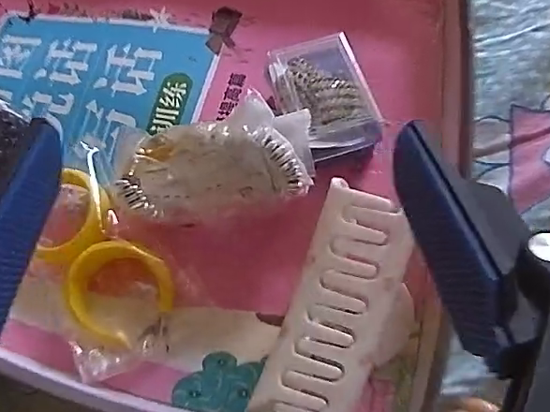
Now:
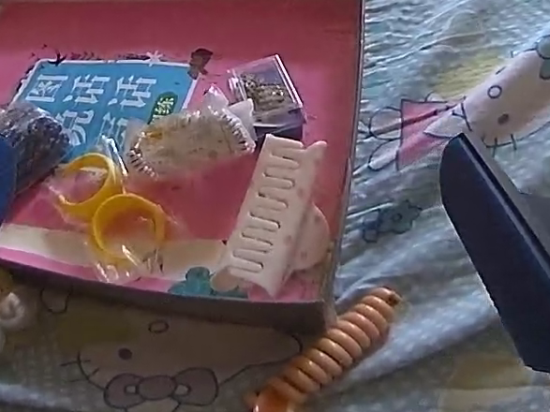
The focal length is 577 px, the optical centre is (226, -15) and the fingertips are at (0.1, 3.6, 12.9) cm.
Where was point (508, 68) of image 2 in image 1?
out of view
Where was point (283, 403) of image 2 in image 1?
out of view
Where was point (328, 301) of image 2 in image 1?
out of view
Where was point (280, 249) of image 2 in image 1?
[355, 374]
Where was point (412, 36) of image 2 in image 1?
[517, 7]
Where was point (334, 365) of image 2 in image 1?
out of view
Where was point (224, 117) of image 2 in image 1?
[267, 140]
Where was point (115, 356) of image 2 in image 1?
out of view
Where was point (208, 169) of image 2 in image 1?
[240, 212]
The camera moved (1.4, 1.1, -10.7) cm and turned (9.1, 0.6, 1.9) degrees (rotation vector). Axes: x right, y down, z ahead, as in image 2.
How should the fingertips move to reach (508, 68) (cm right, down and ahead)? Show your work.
In image 1: out of view, so can't triangulate
Depth ≈ 27.4 cm
Right of the camera ≈ 14.7 cm
Down from the camera ≈ 4.4 cm
Offset = (right, down, depth) − fingertips = (14.7, 4.4, 27.4) − (0.1, 3.6, 12.9) = (14.6, 0.8, 14.5) cm
Is that point where the fingertips would close? no
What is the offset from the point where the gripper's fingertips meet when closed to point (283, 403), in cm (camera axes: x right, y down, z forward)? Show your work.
In image 1: out of view, so can't triangulate
Depth ≈ 17.8 cm
Right of the camera ≈ 2.2 cm
Down from the camera ≈ 16.1 cm
Offset = (right, down, depth) − fingertips = (2.2, 16.1, 17.8) − (0.1, 3.6, 12.9) = (2.1, 12.5, 4.9) cm
Is that point where the fingertips would close? no
